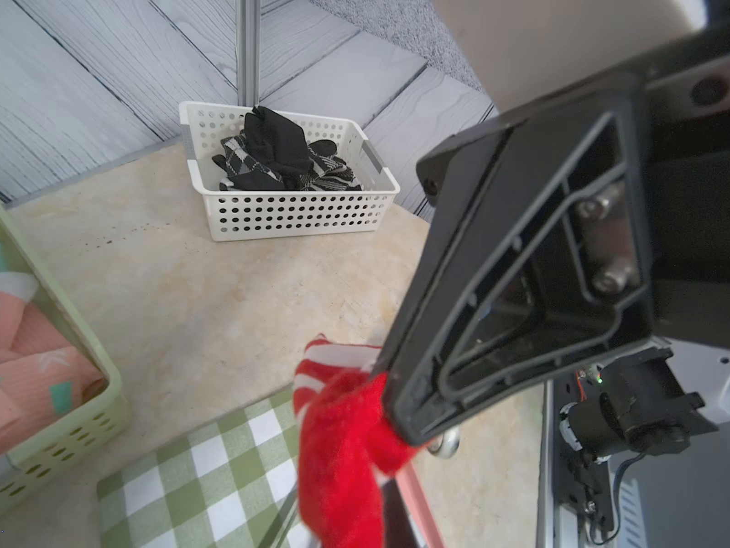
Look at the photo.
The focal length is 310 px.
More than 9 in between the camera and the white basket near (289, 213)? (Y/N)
Y
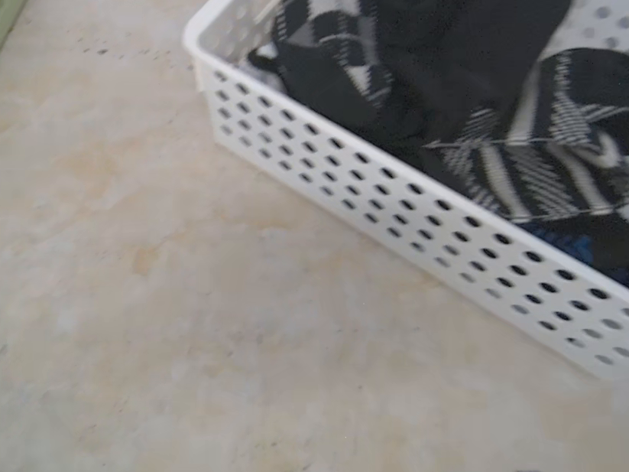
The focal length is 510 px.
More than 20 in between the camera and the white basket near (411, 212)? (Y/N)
N
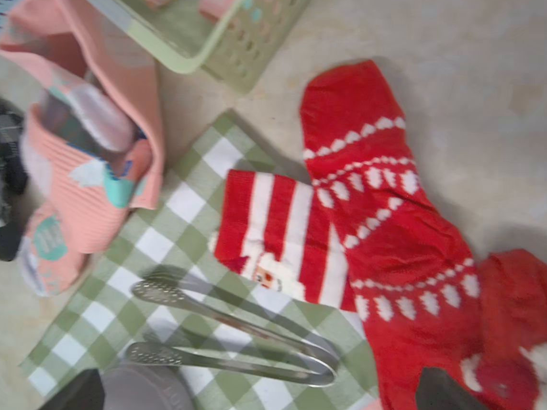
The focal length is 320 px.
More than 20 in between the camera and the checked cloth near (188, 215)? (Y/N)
N
